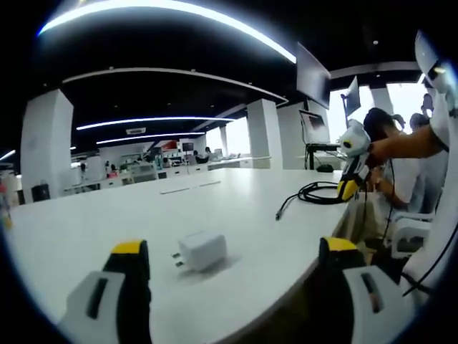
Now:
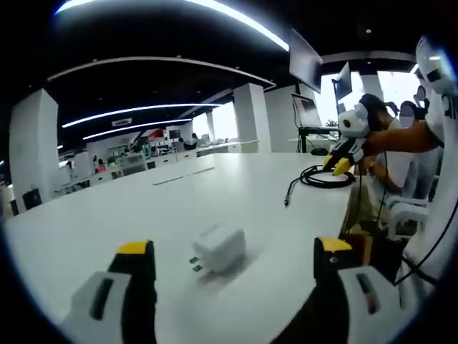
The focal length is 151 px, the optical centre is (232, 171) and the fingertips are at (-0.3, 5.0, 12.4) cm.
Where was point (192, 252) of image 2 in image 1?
[177, 249]
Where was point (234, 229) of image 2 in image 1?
[217, 234]
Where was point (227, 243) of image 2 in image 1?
[208, 245]
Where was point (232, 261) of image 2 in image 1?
[212, 262]
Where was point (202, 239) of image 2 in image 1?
[186, 238]
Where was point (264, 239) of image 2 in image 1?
[248, 247]
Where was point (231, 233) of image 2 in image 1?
[213, 237]
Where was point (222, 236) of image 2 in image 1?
[204, 239]
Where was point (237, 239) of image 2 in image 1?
[218, 243]
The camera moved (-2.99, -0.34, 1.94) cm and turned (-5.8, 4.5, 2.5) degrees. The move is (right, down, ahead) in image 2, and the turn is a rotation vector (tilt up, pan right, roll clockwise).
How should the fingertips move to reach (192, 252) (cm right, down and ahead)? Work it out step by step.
In image 1: (177, 249)
Lens distortion: too large to triangulate
Depth by eye ~ 16.6 cm
Right of the camera ~ -5.0 cm
Down from the camera ~ 10.2 cm
From the fingertips = (right, down, depth) - fingertips = (-5.0, 10.2, 16.6) - (-0.3, 5.0, 12.4) = (-4.7, 5.2, 4.2) cm
Between the fingers? no
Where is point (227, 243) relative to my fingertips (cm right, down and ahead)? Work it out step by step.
In image 1: (208, 245)
Lens distortion: too large to triangulate
Depth by eye ~ 12.9 cm
Right of the camera ~ -0.4 cm
Down from the camera ~ 6.6 cm
From the fingertips = (right, down, depth) - fingertips = (-0.4, 6.6, 12.9) - (-0.3, 5.0, 12.4) = (-0.1, 1.6, 0.5) cm
Between the fingers? maybe
